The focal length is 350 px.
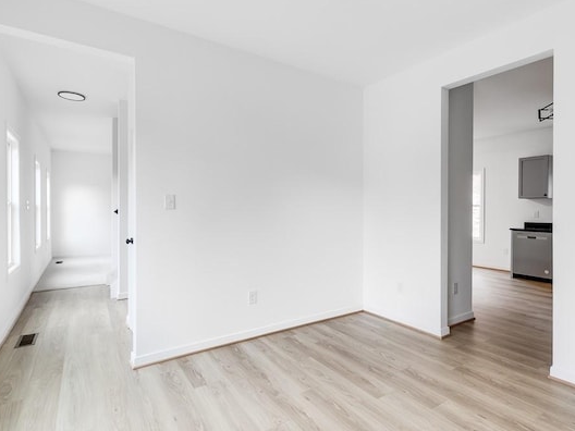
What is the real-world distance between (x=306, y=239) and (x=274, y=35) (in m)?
1.91

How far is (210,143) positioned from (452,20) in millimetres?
2112

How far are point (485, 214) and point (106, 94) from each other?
22.4 ft

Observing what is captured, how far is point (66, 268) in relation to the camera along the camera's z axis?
275 inches

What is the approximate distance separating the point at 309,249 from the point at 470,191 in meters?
1.85

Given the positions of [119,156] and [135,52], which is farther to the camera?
[119,156]

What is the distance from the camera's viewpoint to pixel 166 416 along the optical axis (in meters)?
2.05

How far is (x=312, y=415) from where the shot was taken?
2.03 meters

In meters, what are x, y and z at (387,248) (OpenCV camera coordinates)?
(1.08, 0.36, 3.71)

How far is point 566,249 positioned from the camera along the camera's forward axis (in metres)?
2.29

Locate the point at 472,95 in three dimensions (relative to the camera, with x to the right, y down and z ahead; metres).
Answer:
(1.96, -1.28, 3.59)

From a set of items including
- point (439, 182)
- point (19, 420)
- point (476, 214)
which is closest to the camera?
point (19, 420)

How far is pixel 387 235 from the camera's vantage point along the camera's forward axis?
3.69 metres

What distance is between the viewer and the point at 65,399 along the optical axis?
2.23 m

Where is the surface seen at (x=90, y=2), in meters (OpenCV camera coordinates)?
(-1.35, -1.47, 2.42)

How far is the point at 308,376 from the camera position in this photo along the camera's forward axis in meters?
2.49

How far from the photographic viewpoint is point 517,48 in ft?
8.33

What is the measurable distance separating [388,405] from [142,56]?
2.97 m

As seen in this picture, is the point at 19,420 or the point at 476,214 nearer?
the point at 19,420

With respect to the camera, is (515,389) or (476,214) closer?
(515,389)

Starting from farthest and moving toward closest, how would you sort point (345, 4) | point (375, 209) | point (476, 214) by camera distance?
point (476, 214) > point (375, 209) > point (345, 4)

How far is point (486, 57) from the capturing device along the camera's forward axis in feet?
9.05

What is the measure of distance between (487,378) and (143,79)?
331 cm
